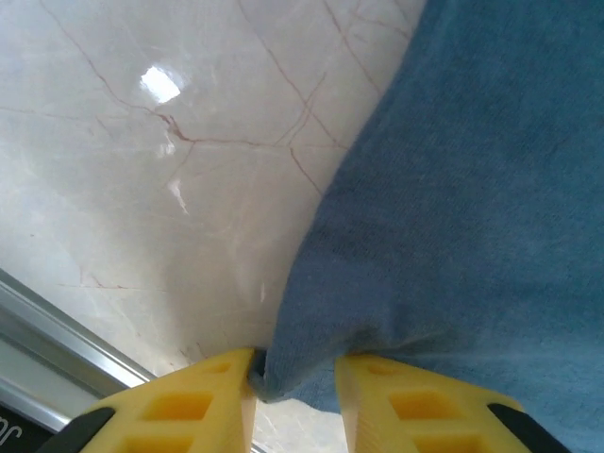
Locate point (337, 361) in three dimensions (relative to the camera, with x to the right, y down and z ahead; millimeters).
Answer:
(9, 31, 85)

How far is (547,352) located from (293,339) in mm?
54

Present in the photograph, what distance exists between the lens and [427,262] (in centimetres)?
7.0

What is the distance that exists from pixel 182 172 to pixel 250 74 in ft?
0.071

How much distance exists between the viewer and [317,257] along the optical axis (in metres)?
0.072

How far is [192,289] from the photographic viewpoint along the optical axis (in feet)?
0.267

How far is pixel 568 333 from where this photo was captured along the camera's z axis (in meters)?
0.075

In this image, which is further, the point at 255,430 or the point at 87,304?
the point at 255,430

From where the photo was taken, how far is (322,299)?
0.075 metres

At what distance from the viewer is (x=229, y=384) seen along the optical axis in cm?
7.1

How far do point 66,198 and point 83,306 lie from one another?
2.8 centimetres

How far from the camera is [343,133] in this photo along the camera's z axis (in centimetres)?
6.3

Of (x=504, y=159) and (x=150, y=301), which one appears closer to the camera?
(x=504, y=159)

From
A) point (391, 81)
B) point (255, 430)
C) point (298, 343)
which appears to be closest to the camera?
point (391, 81)

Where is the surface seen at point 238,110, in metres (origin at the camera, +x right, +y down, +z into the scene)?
(-0.010, -0.020, 0.062)

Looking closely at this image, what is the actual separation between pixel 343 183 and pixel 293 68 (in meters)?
0.021

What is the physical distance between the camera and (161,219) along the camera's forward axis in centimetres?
7.3

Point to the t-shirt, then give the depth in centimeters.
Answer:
[472, 189], 6.4 centimeters
